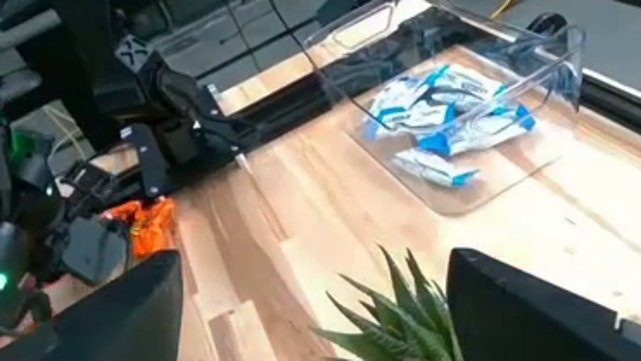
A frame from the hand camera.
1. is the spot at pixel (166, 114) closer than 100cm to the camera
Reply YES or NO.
YES
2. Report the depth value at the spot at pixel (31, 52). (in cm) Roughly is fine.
Its depth is about 96cm.
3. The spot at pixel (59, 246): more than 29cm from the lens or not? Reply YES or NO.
YES
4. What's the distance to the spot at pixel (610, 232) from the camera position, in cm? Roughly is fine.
About 44cm from the camera.
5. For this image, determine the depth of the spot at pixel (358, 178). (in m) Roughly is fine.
Approximately 0.58m.
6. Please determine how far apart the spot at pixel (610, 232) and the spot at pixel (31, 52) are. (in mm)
I get 945mm.
